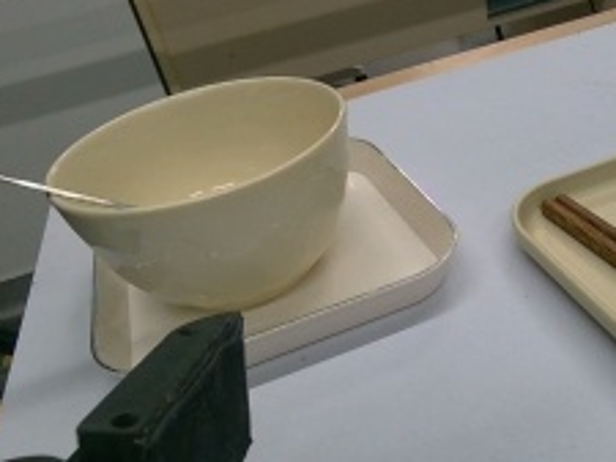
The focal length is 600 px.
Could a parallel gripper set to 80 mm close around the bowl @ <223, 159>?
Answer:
No.
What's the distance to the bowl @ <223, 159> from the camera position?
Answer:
28.9 cm.
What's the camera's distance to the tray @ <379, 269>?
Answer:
25.8 cm.
